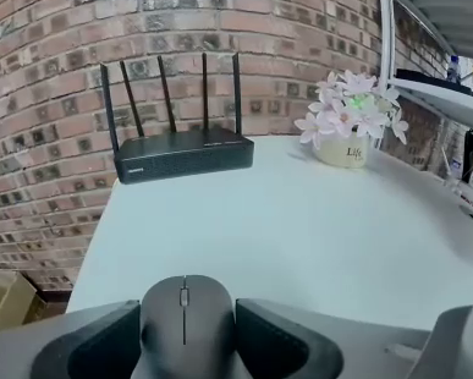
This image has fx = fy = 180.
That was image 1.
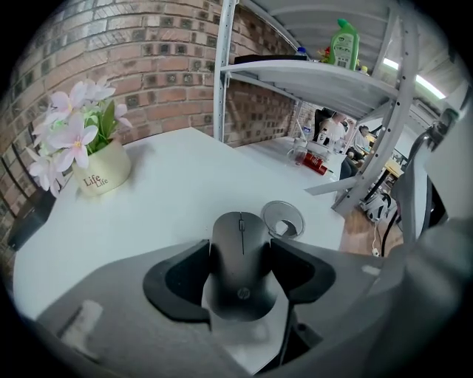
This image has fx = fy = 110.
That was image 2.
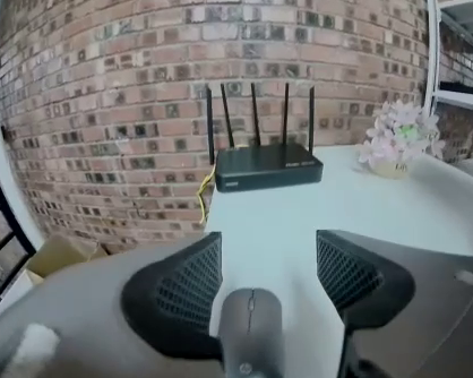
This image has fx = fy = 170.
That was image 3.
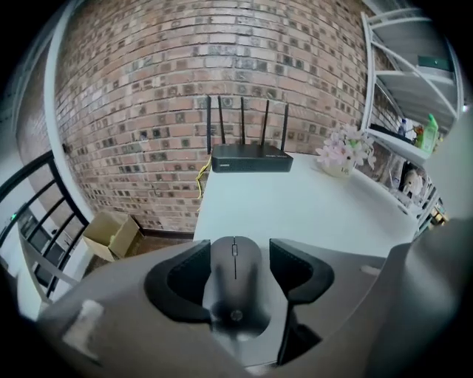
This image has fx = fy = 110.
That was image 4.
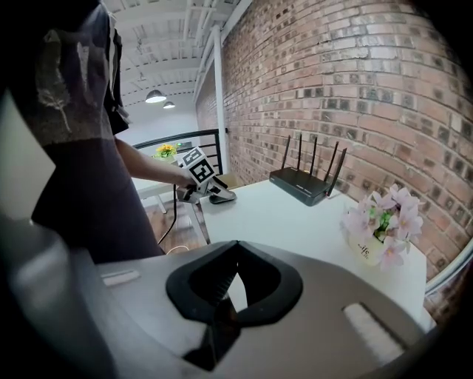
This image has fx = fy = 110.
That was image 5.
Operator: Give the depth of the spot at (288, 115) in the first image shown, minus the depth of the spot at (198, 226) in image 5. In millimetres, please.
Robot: -257 mm
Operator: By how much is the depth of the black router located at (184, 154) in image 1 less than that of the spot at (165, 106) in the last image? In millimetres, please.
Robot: 2992 mm
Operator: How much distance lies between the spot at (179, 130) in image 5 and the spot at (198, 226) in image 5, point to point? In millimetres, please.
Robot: 4543 mm
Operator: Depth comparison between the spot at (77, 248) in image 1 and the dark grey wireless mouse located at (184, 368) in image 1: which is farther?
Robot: the spot at (77, 248) in image 1
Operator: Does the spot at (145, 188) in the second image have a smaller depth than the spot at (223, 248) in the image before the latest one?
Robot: no
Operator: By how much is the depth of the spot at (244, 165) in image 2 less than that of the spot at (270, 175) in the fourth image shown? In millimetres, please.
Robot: 69 mm
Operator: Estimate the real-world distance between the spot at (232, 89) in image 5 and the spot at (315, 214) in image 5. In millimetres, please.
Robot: 1574 mm
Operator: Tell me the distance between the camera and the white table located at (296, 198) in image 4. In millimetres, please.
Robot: 227 mm
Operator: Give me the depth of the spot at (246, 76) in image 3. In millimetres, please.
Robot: 457 mm
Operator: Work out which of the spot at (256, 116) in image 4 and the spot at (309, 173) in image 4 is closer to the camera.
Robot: the spot at (309, 173) in image 4
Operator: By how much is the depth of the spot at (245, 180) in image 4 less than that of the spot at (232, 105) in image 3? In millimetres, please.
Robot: 231 mm
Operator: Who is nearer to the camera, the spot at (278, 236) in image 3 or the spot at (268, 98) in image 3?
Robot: the spot at (278, 236) in image 3
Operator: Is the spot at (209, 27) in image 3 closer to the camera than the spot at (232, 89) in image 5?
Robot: yes
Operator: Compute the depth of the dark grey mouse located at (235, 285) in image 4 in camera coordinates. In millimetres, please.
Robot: 85 mm
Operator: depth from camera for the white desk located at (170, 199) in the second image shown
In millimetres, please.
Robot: 153 mm
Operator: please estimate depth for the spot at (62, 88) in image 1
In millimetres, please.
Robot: 327 mm
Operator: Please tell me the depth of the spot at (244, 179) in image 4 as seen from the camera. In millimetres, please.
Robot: 282 mm
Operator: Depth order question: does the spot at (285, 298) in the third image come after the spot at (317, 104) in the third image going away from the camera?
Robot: no
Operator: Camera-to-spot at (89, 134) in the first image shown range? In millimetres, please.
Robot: 411 mm
